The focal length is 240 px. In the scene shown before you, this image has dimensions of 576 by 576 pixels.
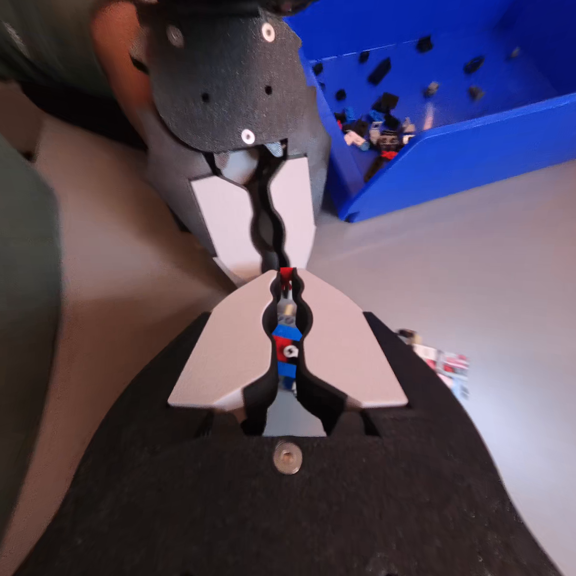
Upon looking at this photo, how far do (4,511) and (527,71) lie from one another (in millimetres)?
567

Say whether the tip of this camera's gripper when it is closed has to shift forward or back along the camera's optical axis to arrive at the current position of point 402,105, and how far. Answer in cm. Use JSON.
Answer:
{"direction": "forward", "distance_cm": 9.6}

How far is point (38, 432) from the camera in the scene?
0.16 meters

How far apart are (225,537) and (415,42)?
0.41 meters

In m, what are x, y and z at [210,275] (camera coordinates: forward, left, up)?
(0.192, 0.062, 0.010)

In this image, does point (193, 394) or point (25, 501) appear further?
point (25, 501)

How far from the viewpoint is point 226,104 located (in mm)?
108

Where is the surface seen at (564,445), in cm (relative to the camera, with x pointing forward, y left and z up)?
(17.3, -19.8, -11.3)

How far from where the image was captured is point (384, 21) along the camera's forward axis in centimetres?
23.6

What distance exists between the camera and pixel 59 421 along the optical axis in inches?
6.31

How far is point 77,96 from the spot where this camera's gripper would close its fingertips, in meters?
0.25

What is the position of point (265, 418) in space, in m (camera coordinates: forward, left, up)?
(0.166, 0.015, -0.089)

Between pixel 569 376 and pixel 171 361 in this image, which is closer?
pixel 171 361

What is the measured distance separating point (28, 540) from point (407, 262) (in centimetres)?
31.3

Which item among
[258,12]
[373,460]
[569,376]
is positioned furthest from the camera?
[569,376]

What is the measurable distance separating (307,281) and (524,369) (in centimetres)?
19.6

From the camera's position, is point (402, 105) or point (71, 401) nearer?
point (71, 401)

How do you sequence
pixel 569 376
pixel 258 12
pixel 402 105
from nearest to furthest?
pixel 258 12 → pixel 569 376 → pixel 402 105

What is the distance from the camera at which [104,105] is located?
206mm

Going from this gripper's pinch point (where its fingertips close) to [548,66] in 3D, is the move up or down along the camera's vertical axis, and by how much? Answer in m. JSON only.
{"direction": "up", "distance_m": 0.224}

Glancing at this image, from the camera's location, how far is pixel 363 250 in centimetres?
20.3

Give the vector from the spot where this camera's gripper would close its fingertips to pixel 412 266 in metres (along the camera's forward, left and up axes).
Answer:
(0.057, -0.104, 0.009)

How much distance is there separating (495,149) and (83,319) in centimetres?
29.7

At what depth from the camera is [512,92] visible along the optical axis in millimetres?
251

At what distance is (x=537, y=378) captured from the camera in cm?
18.3

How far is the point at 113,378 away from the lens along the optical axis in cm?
16.9

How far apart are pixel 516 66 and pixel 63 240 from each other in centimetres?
47.5
